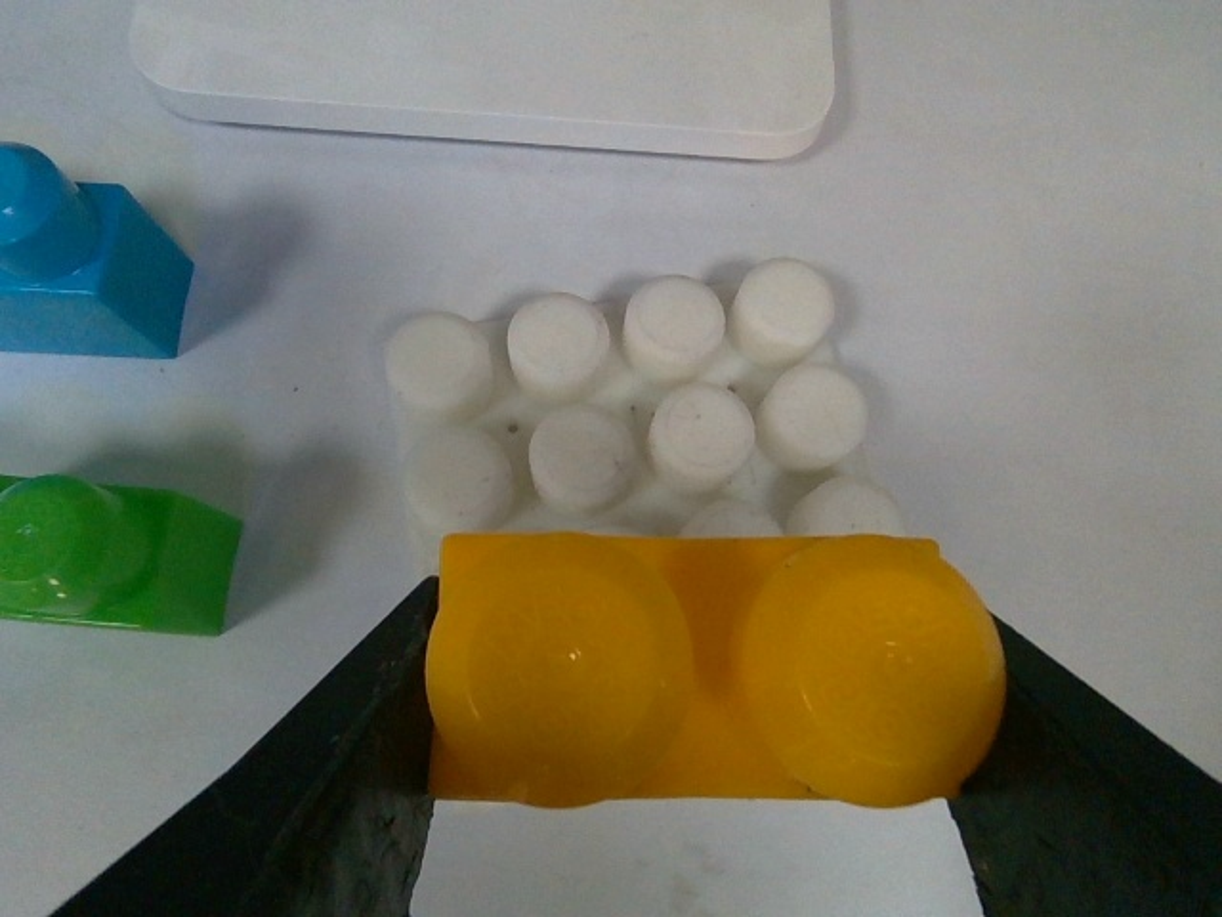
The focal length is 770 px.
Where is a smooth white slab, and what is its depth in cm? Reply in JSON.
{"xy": [499, 79], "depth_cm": 23.5}
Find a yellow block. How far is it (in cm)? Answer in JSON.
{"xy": [711, 665], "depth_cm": 8.4}
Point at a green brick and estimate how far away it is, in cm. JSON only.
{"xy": [105, 554], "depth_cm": 15.1}
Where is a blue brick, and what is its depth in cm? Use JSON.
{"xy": [77, 258], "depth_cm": 17.8}
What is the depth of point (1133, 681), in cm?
21.4
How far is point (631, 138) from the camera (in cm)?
24.2
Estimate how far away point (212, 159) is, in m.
0.236
